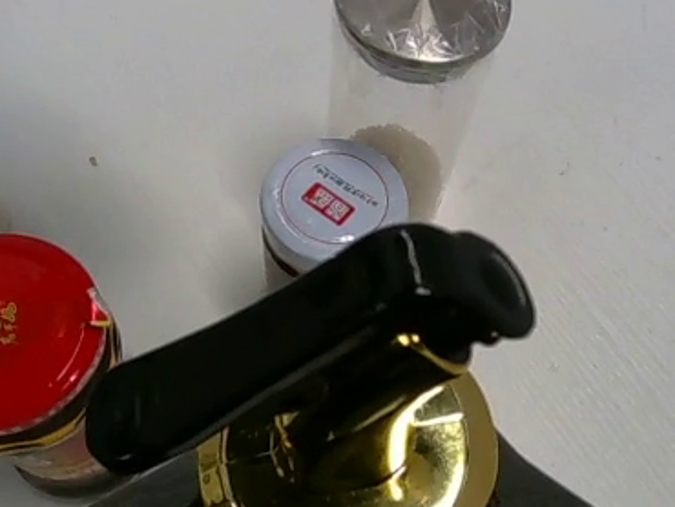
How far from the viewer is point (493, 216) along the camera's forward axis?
0.414 metres

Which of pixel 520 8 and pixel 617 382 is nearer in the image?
pixel 617 382

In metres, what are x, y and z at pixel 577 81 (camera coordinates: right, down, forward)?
(0.157, -0.112, 0.468)

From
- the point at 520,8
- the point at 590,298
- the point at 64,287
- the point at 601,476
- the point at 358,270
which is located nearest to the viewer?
the point at 358,270

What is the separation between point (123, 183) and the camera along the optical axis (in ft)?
1.342

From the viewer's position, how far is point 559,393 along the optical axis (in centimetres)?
36.4

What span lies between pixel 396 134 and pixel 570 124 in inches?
7.58

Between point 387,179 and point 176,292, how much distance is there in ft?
0.451

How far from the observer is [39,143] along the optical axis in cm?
41.9

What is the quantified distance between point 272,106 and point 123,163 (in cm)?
9.3

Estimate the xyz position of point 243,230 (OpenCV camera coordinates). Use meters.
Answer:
(-0.051, -0.012, 0.399)

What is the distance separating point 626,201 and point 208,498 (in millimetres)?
391

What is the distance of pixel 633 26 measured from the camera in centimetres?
49.6

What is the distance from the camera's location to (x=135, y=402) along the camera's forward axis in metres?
0.076

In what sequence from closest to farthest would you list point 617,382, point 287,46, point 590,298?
point 617,382 < point 590,298 < point 287,46

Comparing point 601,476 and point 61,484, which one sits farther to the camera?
point 601,476

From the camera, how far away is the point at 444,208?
0.414 meters

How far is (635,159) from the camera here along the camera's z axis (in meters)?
0.441

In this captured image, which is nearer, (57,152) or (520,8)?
(57,152)

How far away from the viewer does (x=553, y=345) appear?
1.236 ft

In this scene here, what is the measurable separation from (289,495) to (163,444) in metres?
0.024

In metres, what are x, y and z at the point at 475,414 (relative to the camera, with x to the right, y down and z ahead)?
(0.019, 0.023, 0.097)

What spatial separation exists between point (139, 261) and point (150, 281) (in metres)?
0.013
